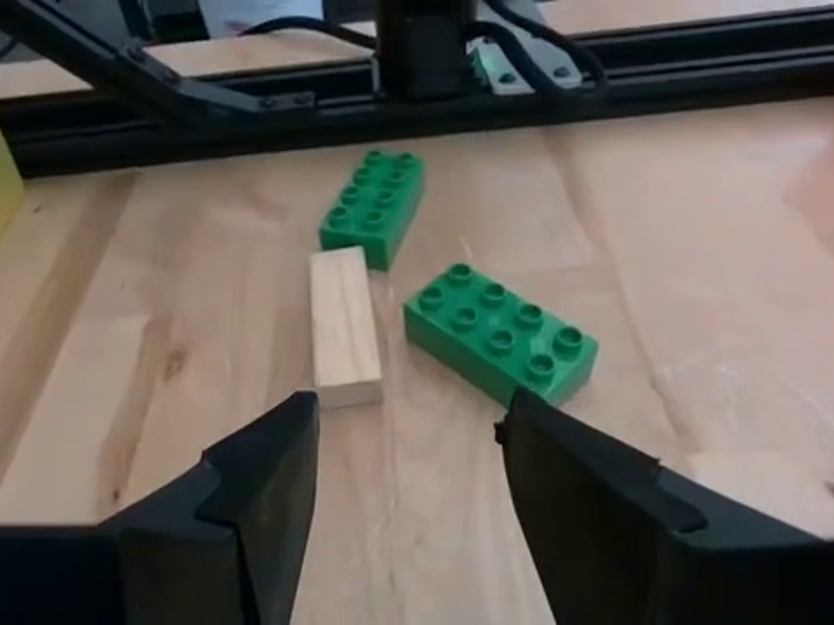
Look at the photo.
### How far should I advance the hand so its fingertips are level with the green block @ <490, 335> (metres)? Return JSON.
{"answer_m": 0.08}

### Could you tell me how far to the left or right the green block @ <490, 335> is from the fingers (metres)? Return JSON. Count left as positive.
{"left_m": -0.03}

